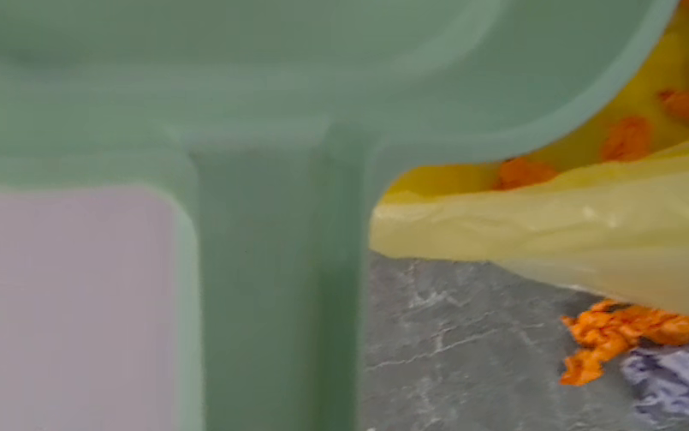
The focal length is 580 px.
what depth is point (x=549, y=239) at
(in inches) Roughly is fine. 6 inches
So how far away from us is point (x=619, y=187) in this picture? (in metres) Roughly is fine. 0.15 metres
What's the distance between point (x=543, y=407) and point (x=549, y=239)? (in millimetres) 275 millimetres
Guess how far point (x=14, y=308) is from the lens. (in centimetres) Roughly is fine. 45 centimetres
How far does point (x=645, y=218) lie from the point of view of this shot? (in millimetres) 147 millimetres
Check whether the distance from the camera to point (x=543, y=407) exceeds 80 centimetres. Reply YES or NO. NO
